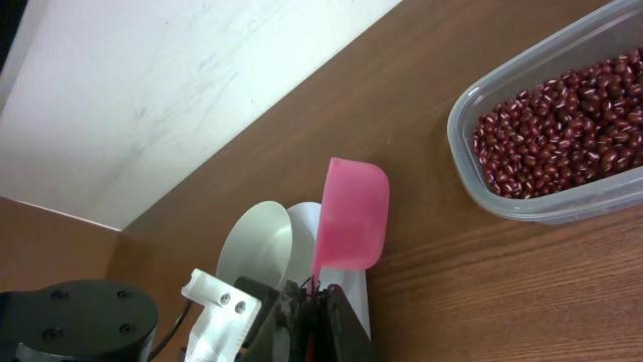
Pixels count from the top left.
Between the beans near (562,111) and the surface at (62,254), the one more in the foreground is the beans near (562,111).
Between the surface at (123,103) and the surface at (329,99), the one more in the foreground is the surface at (329,99).
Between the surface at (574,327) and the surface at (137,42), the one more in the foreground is the surface at (574,327).
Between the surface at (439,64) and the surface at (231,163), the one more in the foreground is the surface at (439,64).
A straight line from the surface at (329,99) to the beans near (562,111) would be 35 centimeters long.
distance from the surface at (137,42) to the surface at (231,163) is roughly 26 centimeters
